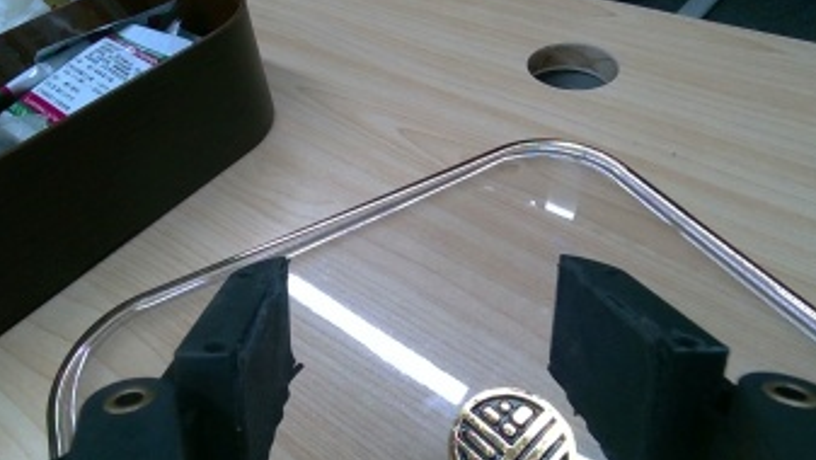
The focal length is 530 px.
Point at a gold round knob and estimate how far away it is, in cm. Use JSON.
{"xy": [512, 441], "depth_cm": 13.7}
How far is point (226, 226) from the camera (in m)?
0.241
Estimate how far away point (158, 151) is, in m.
0.229
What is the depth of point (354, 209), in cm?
24.0
